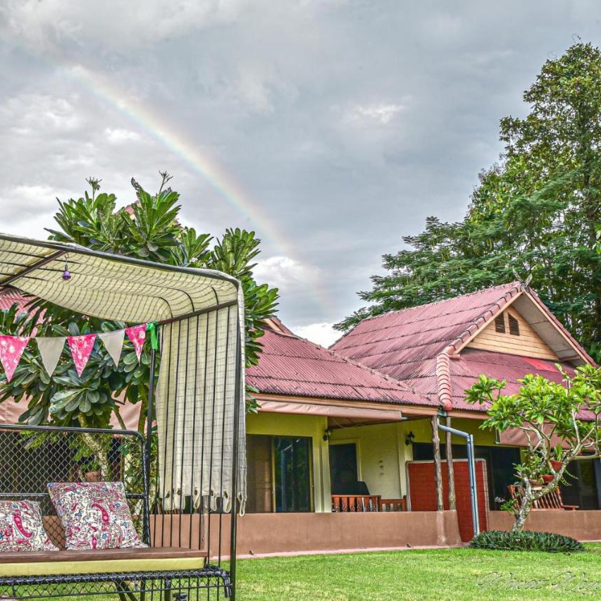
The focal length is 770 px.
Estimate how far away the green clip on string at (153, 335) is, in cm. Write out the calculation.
Edges: (150, 322), (156, 350)
Physical span ≈ 24.0 cm
Apparent span = √((156 - 150)² + (350 - 322)²) = 29 px
Depth = focal length × physical span / apparent span = 770 × 24.0 / 29 = 637.2 cm
